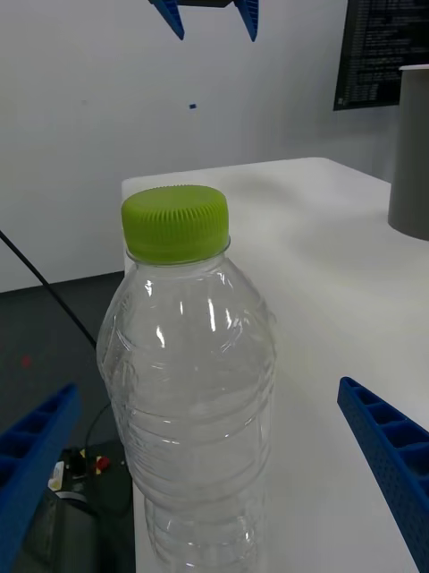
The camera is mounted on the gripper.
(1) Depth estimate for the spot at pixel (310, 392), please.
Solution: 1.0 feet
(2) Depth estimate for the bottle at (192, 376), please.
Solution: 0.3 feet
(3) Depth estimate for the spot at pixel (340, 289), please.
Solution: 1.4 feet
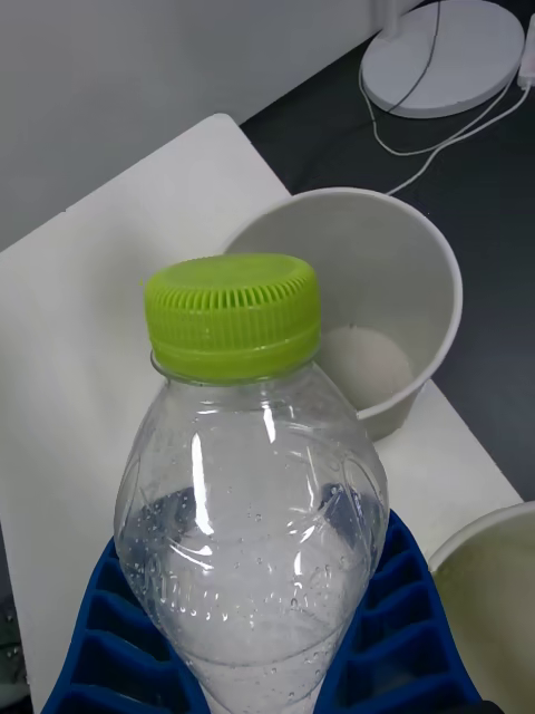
(4) Depth estimate for the spot at pixel (154, 118), please.
Solution: 5.3 feet
(5) Depth estimate for the spot at pixel (507, 383), please.
Solution: 3.9 feet
(6) Depth estimate for the spot at pixel (103, 147), please.
Solution: 5.3 feet
